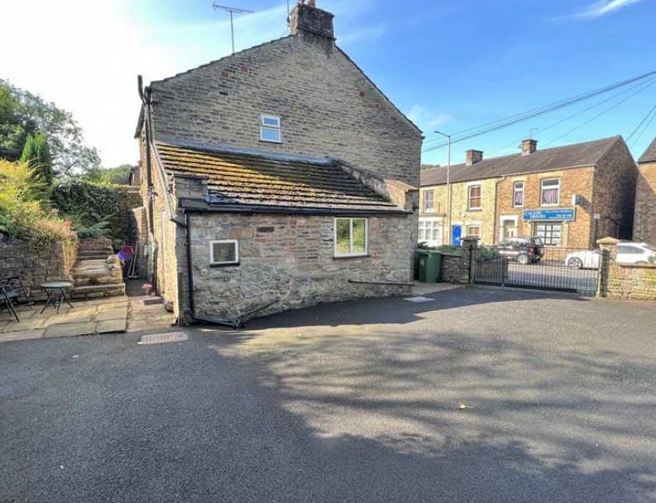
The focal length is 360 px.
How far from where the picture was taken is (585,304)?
32.3 feet

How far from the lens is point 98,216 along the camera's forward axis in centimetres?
1716

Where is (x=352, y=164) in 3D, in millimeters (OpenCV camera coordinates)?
(969, -3419, 14328)

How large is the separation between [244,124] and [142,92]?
306 cm

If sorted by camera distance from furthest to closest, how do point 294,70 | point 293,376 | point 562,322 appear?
point 294,70
point 562,322
point 293,376

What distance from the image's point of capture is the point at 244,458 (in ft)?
10.6

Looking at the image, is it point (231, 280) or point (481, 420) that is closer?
point (481, 420)

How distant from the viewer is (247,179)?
9.83 m

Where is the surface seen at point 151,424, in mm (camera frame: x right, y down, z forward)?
(-1883, 1839, 3789)

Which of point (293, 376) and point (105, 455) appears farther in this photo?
point (293, 376)

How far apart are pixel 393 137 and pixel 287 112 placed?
4935 mm

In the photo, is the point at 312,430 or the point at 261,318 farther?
the point at 261,318

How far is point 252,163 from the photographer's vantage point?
11.0 m

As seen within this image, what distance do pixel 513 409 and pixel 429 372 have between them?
4.10 ft

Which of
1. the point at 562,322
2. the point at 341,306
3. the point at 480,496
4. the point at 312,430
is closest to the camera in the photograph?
the point at 480,496

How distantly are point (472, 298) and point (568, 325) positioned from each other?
3.32 meters

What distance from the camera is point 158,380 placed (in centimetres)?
493

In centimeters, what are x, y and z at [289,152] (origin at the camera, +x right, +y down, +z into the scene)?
(-138, -352, 1296)

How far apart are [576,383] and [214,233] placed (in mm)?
7043

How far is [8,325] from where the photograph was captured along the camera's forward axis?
23.9ft

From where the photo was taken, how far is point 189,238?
305 inches

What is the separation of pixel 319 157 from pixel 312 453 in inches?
454

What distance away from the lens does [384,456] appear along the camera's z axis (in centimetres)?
328
